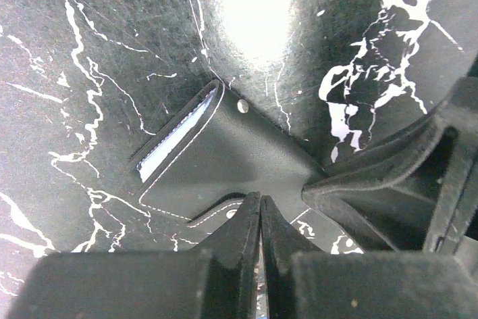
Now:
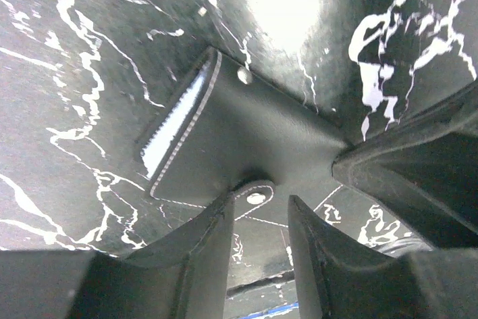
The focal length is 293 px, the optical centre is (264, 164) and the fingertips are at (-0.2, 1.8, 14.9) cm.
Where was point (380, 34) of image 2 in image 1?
[345, 80]
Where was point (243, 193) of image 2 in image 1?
[223, 208]
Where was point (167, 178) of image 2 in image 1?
[159, 187]
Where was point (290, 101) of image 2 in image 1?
[276, 130]
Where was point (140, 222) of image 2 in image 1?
[127, 236]
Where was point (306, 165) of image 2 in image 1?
[282, 187]
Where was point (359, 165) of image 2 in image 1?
[322, 195]
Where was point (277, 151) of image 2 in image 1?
[259, 172]
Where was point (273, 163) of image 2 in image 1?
[254, 182]
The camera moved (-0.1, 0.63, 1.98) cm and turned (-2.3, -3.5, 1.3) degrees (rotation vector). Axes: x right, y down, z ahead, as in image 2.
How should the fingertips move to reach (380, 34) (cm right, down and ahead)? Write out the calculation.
Match in image 1: (345, 80)
Lens distortion: small
Corrected for the turn = (345, 80) rotated by (2.3, 3.5, -1.3) degrees = (364, 63)
Disparity in y = 63 − 34 = 29 px
Pixels from centre = 63 − 164 = -101 px
Depth = (focal length × move down − pixels from centre × move ahead) / disparity = (293 × 0.63 − (-101) × 1.98) / 29 = (184.59 − (-199.98)) / 29 = 384.57 / 29 = 13.3 cm
Right of the camera = (x − centre x) × depth / focal length = (380 − 264) × 13.3 / 293 = 5.3 cm
Down from the camera = (y − centre y) × depth / focal length = (34 − 164) × 13.3 / 293 = -5.9 cm
From the fingertips = (right, down, depth) − fingertips = (5.3, -5.9, 13.3) − (-0.2, 1.8, 14.9) = (5.5, -7.7, -1.6) cm
Would the fingertips close on that exact spot? no
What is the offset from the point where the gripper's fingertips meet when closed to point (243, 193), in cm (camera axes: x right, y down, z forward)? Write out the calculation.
Match in image 1: (223, 208)
Lens distortion: small
Corrected for the turn = (223, 208) rotated by (2.3, 3.5, -1.3) degrees = (242, 196)
Disparity in y = 196 − 193 = 3 px, too small to triangulate
Depth ≈ 14.8 cm
Right of the camera = (x − centre x) × depth / focal length = (243 − 264) × 14.8 / 293 = -1.1 cm
Down from the camera = (y − centre y) × depth / focal length = (193 − 164) × 14.8 / 293 = 1.5 cm
From the fingertips = (right, down, depth) − fingertips = (-1.1, 1.5, 14.8) − (-0.2, 1.8, 14.9) = (-0.9, -0.3, -0.1) cm
Would the fingertips close on that exact spot? yes
